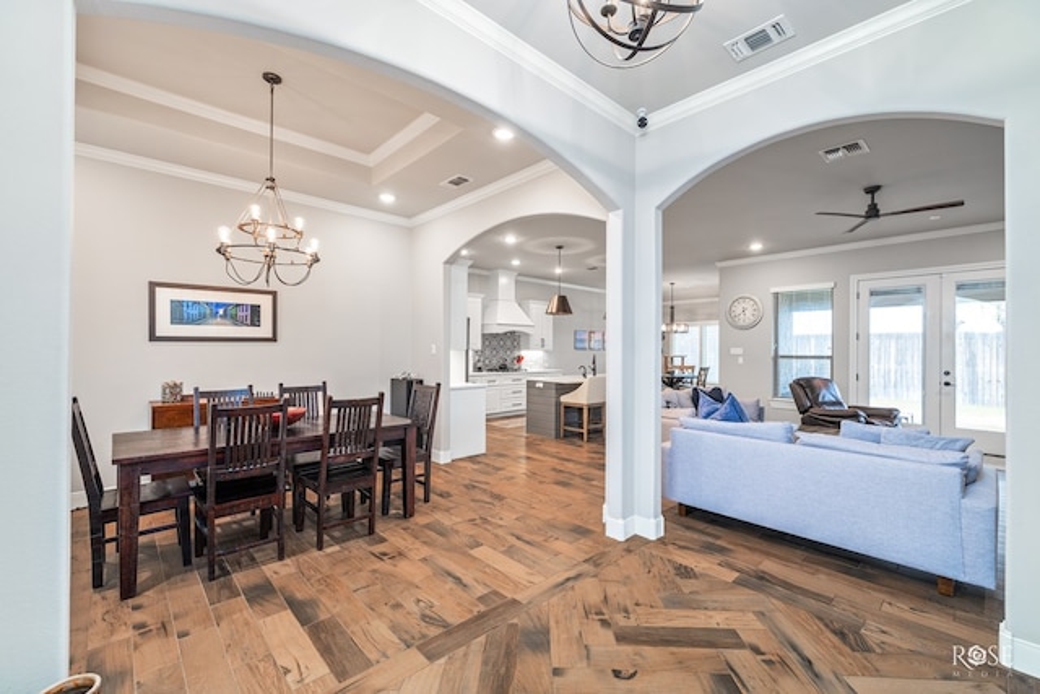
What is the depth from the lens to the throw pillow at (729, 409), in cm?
402.0
